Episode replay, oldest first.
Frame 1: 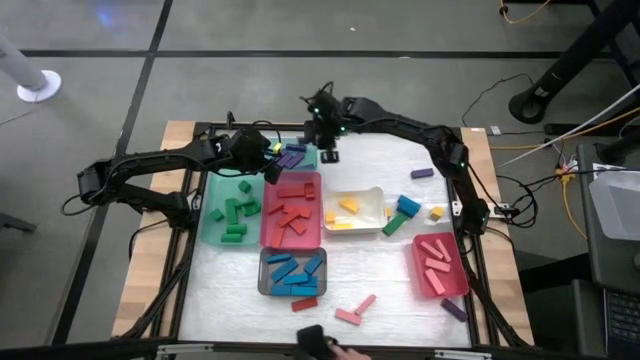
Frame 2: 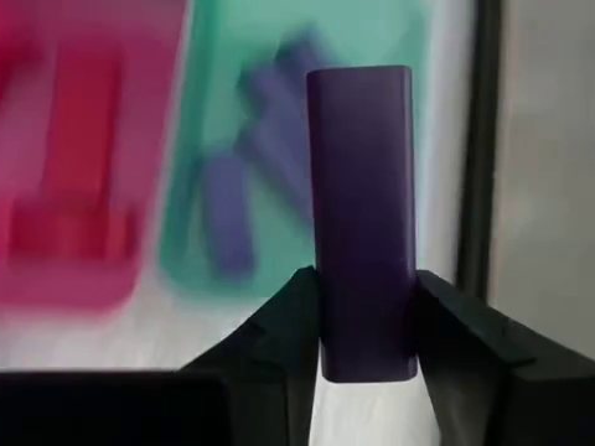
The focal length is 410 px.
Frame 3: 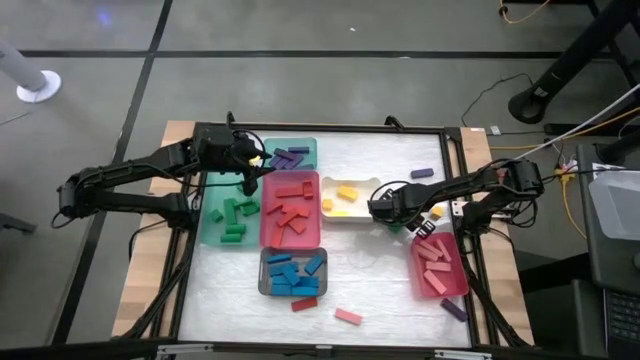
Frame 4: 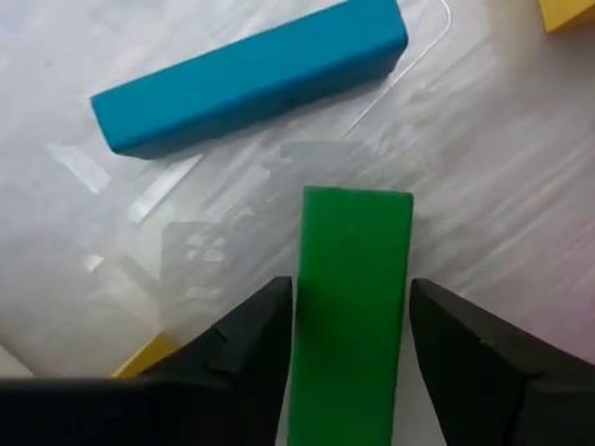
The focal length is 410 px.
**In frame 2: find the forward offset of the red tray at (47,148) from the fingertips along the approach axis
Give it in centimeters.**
13.3 cm

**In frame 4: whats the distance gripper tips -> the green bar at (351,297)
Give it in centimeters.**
1.6 cm

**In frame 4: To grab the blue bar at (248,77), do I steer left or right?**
Left

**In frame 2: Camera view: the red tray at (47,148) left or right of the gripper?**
Left

